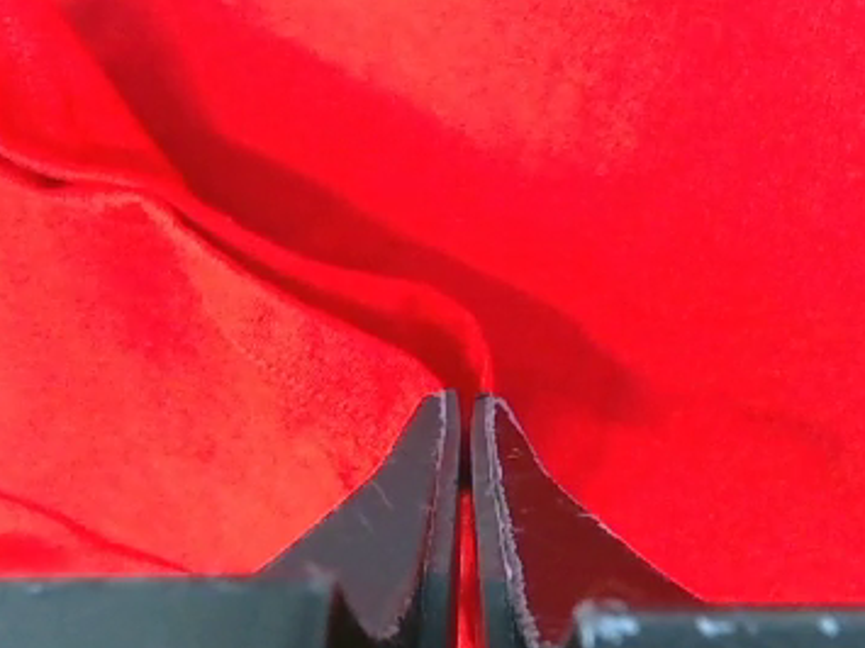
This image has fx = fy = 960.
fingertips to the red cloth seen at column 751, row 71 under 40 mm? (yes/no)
No.
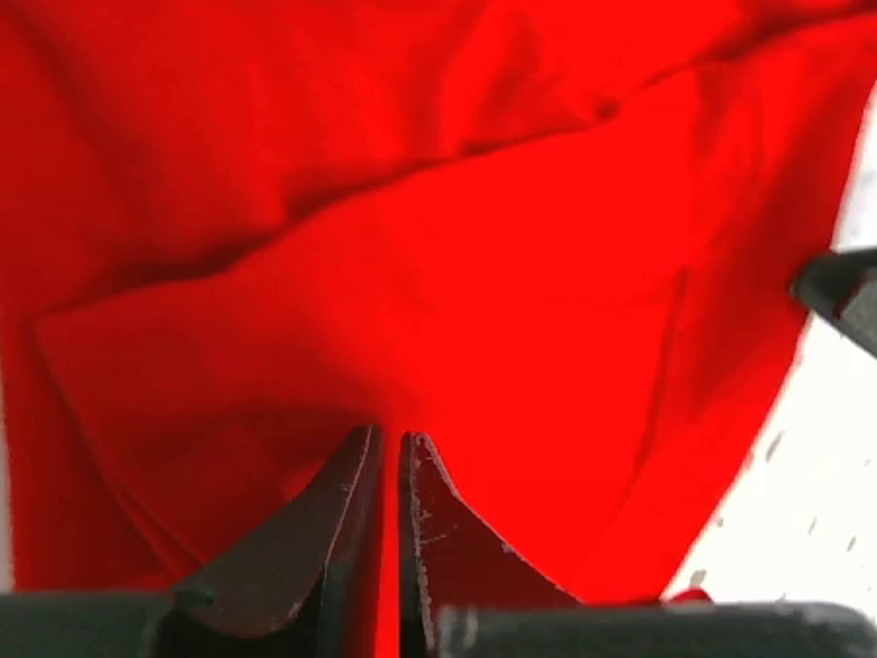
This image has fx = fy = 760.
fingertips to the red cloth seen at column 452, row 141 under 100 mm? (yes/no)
Yes.
